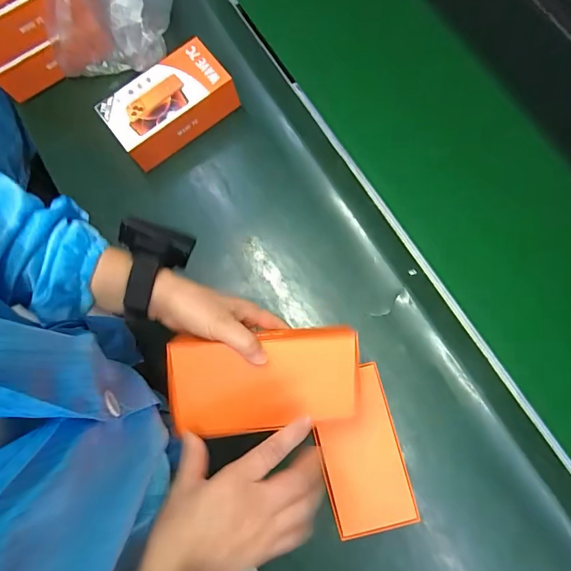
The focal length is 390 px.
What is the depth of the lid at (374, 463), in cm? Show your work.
Opposite edges: (361, 363), (405, 525)
Real span ≈ 18.8 cm
Span in pixels = sqrt((405 - 361)^2 + (525 - 363)^2) = 168 px
Distance from the camera = focal length * real span / span in pixels = 390 * 18.8 / 168 = 43.6 cm
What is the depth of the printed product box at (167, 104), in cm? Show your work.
Opposite edges: (117, 141), (223, 66)
Real span ≈ 19.2 cm
Span in pixels = sqrt((223 - 117)^2 + (141 - 66)^2) = 130 px
Distance from the camera = focal length * real span / span in pixels = 390 * 19.2 / 130 = 57.6 cm
